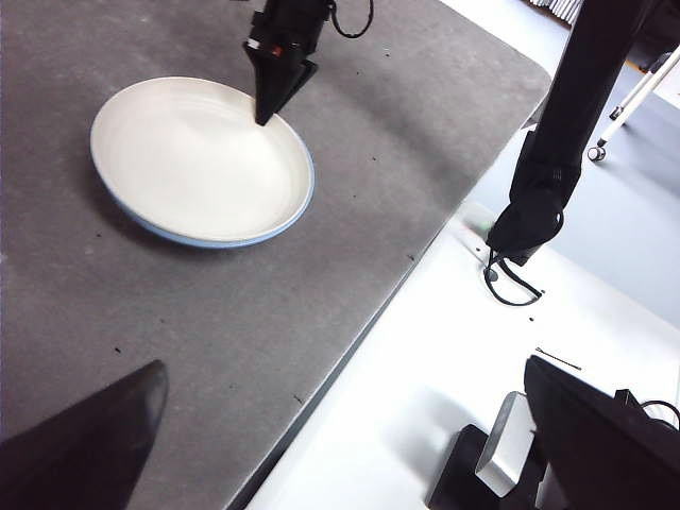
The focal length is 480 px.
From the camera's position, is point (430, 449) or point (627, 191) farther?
point (627, 191)

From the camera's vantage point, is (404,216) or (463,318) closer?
(463,318)

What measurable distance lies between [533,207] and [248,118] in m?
0.342

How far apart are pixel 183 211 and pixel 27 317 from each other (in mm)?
165

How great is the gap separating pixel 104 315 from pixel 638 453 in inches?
16.97

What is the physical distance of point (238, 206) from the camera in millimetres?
516

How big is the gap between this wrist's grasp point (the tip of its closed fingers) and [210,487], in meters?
0.308

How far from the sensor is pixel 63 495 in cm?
8.4

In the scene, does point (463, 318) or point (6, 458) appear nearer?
point (6, 458)

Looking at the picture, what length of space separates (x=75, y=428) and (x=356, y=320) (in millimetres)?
414

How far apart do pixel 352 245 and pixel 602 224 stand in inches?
71.06

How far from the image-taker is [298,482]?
15.42 inches

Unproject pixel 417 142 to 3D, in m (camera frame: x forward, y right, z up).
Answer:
(0.701, 0.100, 0.164)

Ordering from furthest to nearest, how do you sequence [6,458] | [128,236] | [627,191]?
[627,191] → [128,236] → [6,458]

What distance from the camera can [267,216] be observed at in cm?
52.0

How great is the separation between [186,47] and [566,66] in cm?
48.9

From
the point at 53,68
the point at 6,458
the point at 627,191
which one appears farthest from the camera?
the point at 627,191

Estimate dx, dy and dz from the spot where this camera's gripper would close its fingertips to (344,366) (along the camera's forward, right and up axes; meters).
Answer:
(0.346, -0.004, -0.078)

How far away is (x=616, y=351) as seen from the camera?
0.573m

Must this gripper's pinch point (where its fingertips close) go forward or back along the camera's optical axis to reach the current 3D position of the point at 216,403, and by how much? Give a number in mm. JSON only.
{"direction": "forward", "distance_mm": 285}

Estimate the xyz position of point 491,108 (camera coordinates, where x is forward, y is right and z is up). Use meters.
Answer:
(0.813, 0.241, 0.247)

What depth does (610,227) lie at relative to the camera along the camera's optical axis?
201.7 centimetres

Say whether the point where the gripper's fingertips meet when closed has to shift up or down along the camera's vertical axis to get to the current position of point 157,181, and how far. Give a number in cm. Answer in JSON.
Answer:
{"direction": "up", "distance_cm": 10.6}

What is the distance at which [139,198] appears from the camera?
474 mm

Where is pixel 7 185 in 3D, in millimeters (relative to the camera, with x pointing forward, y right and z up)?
(467, -328, 68)

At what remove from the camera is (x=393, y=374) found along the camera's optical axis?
1.551 ft

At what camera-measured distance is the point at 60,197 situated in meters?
0.475
